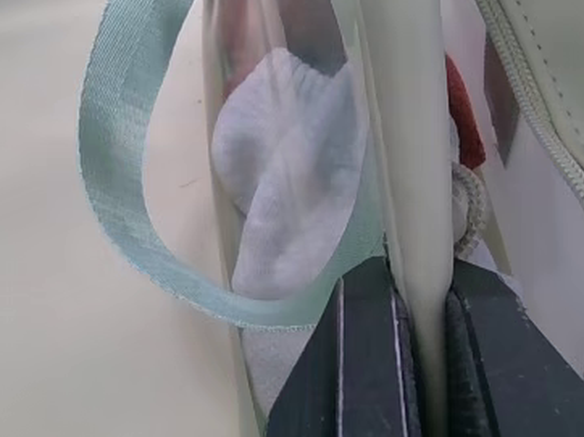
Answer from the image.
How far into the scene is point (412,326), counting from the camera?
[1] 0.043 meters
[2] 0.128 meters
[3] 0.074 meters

[3]

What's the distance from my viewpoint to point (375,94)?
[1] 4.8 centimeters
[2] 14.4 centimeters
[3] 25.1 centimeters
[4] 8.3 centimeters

[4]

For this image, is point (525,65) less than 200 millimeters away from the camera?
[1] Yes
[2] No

[1]

